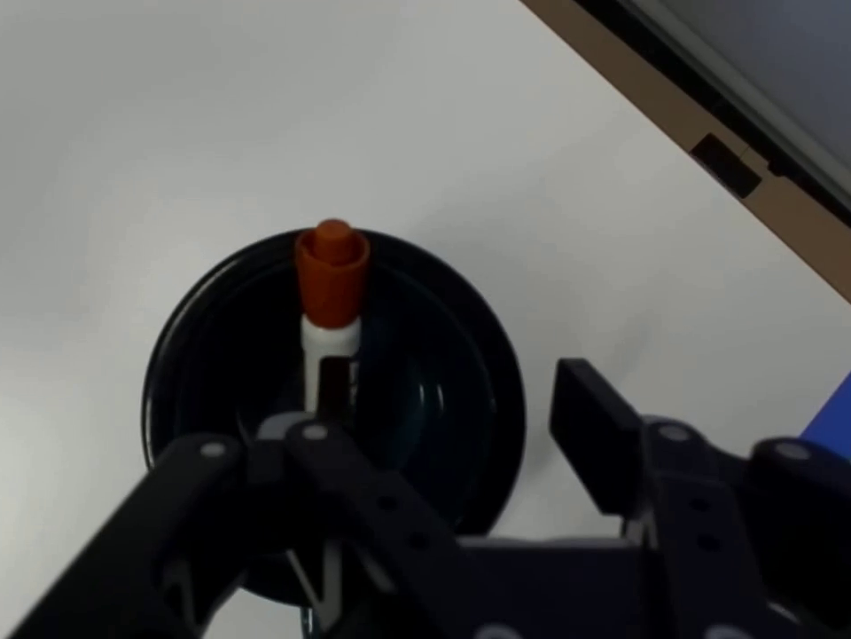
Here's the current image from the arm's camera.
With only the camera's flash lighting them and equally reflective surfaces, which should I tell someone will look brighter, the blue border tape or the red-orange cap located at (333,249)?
The red-orange cap.
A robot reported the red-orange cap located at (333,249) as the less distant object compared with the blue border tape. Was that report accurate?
Yes.
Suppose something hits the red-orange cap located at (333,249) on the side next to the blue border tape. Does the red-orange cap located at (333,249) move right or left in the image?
Left.
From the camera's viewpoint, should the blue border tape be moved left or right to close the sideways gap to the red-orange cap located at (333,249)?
Left.
